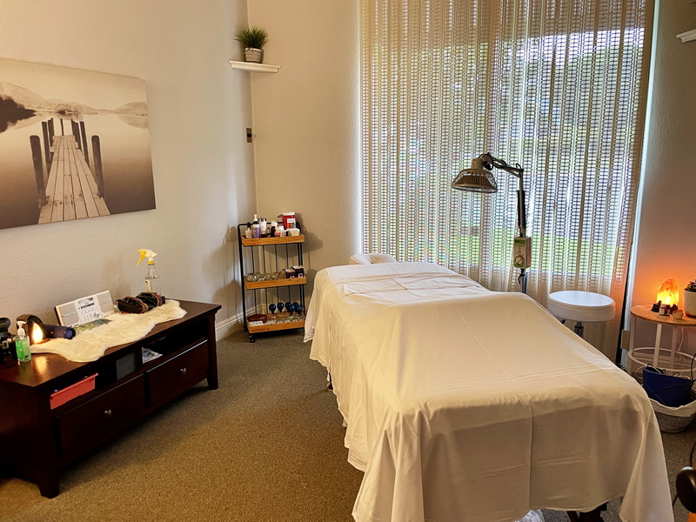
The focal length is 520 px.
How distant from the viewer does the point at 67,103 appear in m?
2.50

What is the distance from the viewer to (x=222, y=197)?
370 centimetres

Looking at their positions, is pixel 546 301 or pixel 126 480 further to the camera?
pixel 546 301

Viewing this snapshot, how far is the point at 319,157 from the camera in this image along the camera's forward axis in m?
3.89

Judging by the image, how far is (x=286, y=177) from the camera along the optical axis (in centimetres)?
399

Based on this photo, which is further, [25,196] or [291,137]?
[291,137]

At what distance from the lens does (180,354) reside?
272 cm

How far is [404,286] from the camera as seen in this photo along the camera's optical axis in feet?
8.41

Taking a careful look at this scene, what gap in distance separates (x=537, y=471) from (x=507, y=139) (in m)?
2.37

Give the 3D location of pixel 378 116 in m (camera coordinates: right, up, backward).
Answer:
(0.22, 1.04, -3.72)

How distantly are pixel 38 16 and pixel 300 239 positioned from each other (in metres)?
2.02

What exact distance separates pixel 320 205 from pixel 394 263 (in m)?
1.20

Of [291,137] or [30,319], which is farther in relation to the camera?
[291,137]

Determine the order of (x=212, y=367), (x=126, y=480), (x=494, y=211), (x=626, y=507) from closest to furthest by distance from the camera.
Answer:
(x=626, y=507)
(x=126, y=480)
(x=212, y=367)
(x=494, y=211)

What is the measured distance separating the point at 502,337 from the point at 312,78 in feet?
8.62

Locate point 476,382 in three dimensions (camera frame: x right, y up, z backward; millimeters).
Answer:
(407, -385, -1639)

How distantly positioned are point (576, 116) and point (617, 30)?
1.71 ft

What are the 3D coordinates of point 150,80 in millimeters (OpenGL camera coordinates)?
(-1152, 1055, -3018)

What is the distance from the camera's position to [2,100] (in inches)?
86.9

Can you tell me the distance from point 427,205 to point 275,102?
139 cm

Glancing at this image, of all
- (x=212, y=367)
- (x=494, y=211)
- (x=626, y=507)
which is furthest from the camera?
(x=494, y=211)

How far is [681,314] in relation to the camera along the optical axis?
2779 mm

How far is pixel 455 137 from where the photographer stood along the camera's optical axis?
11.6 feet
